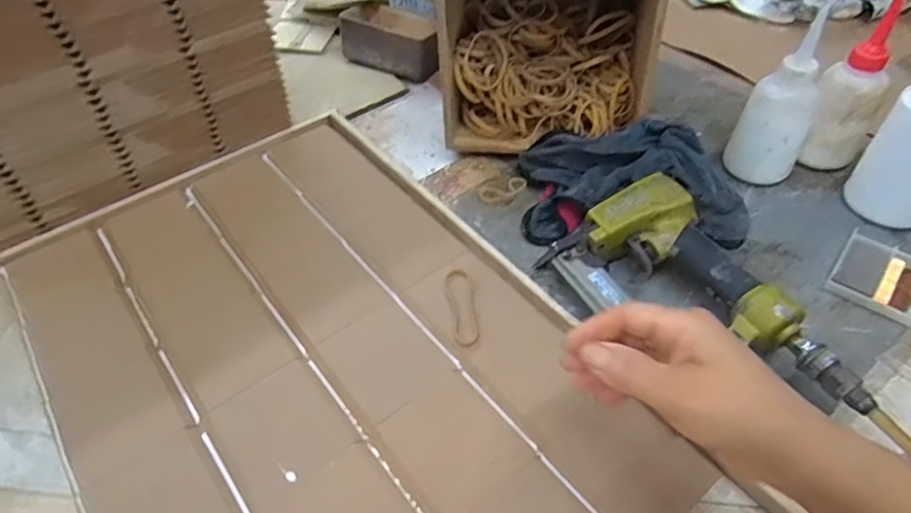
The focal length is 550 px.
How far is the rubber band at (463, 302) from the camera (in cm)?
45.3
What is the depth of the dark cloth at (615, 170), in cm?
51.8
